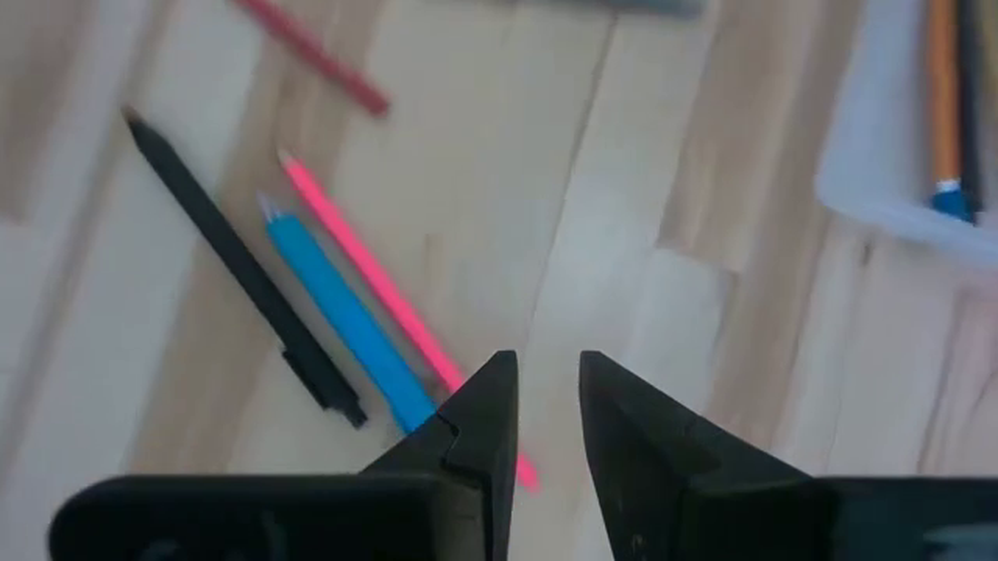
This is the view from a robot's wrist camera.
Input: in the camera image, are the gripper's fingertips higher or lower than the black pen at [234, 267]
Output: Lower.
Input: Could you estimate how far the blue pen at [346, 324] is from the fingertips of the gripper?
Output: 0.111 m.
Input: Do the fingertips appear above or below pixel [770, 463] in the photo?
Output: Above.
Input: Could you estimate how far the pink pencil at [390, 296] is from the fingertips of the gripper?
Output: 0.108 m.
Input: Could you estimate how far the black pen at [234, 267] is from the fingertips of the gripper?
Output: 0.140 m.
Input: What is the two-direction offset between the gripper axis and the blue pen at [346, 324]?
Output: Left 0.070 m and down 0.028 m.
